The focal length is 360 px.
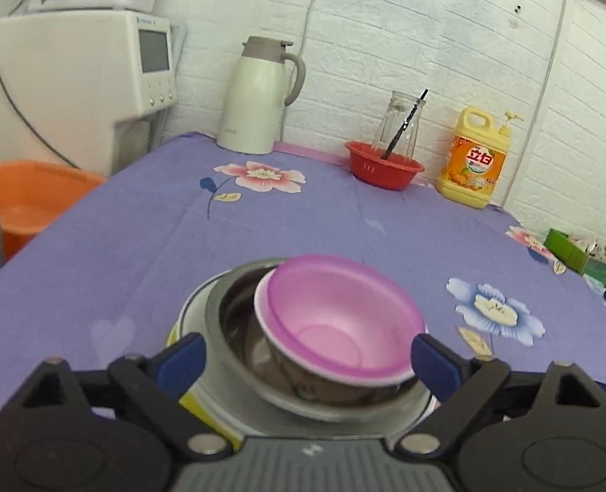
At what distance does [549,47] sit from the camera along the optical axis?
2.344 feet

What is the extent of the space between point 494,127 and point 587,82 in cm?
43.1

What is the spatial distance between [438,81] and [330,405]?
0.852m

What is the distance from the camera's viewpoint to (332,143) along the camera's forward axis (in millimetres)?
870

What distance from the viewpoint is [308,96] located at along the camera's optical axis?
81.7cm

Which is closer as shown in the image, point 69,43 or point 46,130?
point 69,43

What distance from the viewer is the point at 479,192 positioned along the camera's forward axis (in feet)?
2.616

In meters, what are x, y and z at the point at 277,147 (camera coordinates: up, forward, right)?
(0.229, 0.829, -0.061)

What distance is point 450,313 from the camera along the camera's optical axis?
0.364 metres

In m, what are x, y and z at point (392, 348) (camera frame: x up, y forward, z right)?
(-0.063, 0.212, 0.054)

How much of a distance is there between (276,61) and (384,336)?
643 mm

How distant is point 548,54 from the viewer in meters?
0.724

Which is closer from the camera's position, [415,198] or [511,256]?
[511,256]

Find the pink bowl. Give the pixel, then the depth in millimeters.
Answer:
[334, 321], 232 millimeters

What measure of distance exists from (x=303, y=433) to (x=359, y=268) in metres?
0.124

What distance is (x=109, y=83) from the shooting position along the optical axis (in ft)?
1.878

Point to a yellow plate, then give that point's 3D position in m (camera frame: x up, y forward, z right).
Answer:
(202, 406), at (-0.083, 0.171, -0.053)

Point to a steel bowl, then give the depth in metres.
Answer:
(236, 311), 0.226 metres

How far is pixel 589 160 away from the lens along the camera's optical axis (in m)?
0.853

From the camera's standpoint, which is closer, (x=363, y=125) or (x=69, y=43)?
(x=69, y=43)
